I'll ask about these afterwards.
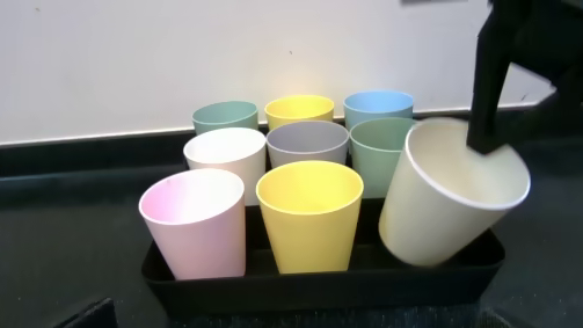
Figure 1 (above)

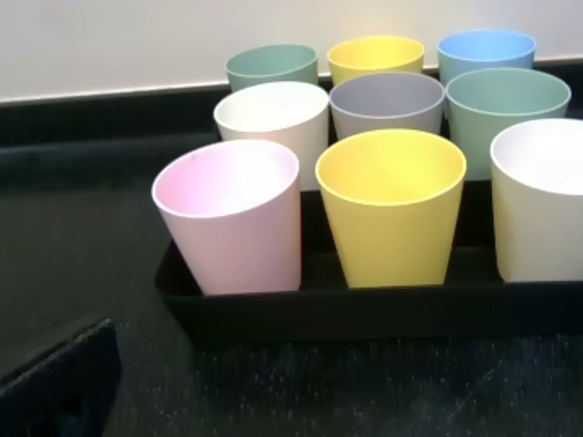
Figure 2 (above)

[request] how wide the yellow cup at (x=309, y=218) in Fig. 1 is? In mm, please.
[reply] It's about 66 millimetres across.
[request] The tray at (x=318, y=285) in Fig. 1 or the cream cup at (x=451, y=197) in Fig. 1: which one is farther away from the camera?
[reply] It would be the tray.
